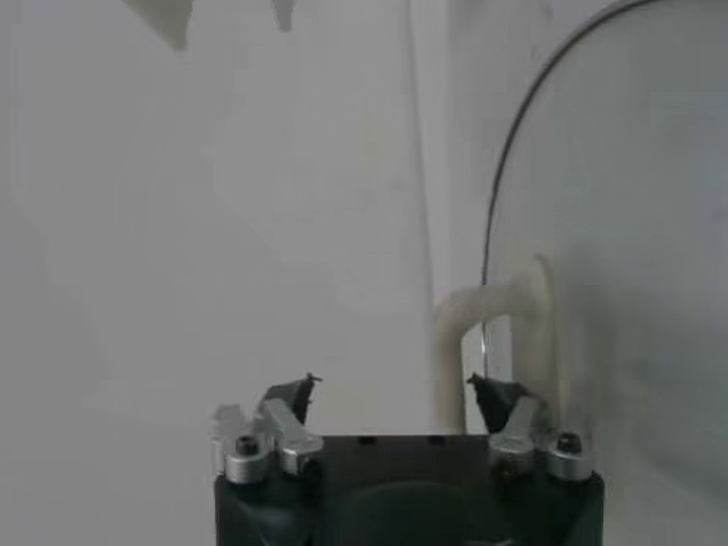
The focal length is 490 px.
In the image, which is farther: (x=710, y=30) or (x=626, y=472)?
(x=626, y=472)

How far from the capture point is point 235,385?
520mm

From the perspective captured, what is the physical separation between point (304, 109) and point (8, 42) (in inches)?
11.68

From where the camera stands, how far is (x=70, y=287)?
1.627ft

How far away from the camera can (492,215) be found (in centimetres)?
31.0

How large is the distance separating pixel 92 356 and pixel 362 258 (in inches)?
11.70

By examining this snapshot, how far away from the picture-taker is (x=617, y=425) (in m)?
0.195

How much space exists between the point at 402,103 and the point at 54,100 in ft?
1.167

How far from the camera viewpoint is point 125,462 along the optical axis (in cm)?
50.7

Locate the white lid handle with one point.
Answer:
[451,341]

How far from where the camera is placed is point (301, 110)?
52.1 cm

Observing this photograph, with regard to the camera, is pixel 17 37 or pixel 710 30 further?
pixel 17 37

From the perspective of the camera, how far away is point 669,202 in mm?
157

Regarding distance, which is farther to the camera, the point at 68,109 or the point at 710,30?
the point at 68,109

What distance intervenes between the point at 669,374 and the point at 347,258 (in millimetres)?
392

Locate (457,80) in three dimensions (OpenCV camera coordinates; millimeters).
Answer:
(69, -141, 359)

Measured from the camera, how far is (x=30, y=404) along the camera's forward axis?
0.493m

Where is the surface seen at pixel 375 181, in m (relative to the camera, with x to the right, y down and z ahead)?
(0.013, -0.099, 0.534)
